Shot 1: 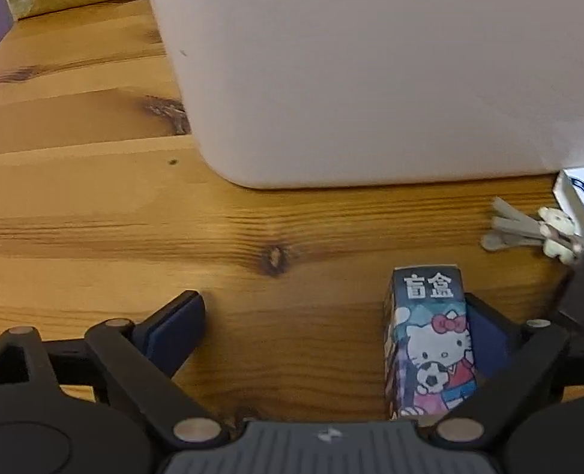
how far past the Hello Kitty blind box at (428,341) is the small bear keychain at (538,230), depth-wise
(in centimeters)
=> 4
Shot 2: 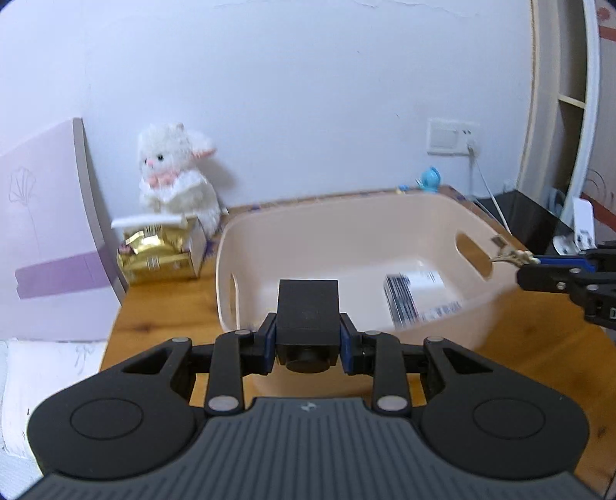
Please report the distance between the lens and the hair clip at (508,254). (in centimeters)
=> 26
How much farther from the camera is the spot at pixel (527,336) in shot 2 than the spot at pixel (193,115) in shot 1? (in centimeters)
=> 13
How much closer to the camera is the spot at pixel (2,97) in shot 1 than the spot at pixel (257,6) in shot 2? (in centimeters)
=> 14
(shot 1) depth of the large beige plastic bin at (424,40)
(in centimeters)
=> 12
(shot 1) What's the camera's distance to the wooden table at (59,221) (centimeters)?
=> 20
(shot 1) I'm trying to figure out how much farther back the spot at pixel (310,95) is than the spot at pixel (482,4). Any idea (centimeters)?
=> 3
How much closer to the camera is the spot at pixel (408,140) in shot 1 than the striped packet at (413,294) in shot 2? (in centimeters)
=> 21
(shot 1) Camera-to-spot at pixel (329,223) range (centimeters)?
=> 19
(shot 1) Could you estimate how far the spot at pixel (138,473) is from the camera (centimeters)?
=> 5
